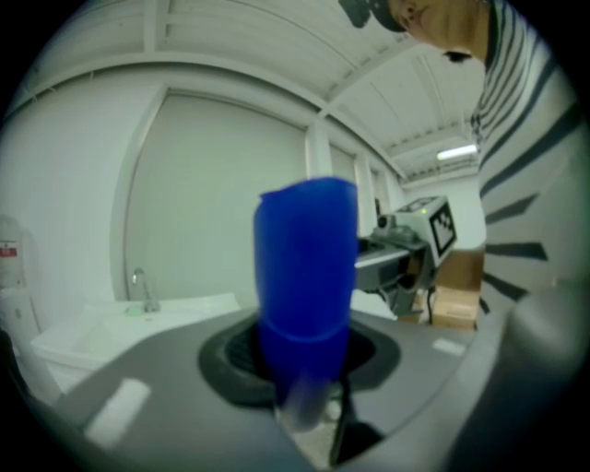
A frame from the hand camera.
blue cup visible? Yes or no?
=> Yes
